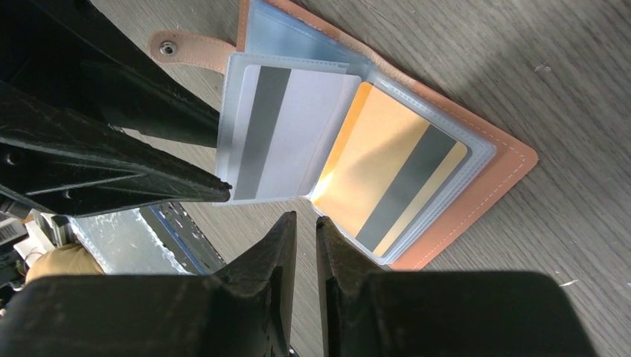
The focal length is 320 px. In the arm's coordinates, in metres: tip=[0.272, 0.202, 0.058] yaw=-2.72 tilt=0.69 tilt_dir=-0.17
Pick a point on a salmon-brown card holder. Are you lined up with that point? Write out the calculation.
Salmon-brown card holder: pixel (283, 31)
Spot straight below the gripper: (344, 188)
Gap right in the picture ≈ -0.036 m
Gap up in the picture ≈ 0.076 m
Picture right, in the arm's axes = (cos(yaw), sin(yaw)) = (cos(-2.72), sin(-2.72)) = (-0.912, -0.409)
Picture up, in the arm's axes = (-sin(yaw), cos(yaw)) = (0.409, -0.912)
Move = gap right * picture right + gap up * picture up = -0.036 * (-0.912, -0.409) + 0.076 * (0.409, -0.912) = (0.064, -0.055) m
Target = tip + move = (0.272, 0.202) + (0.064, -0.055) = (0.336, 0.147) m
Distance to move = sqrt(0.064^2 + (-0.055)^2) = 0.084 m
Lined up (within 0.02 m)? 0.084 >= 0.02, so no
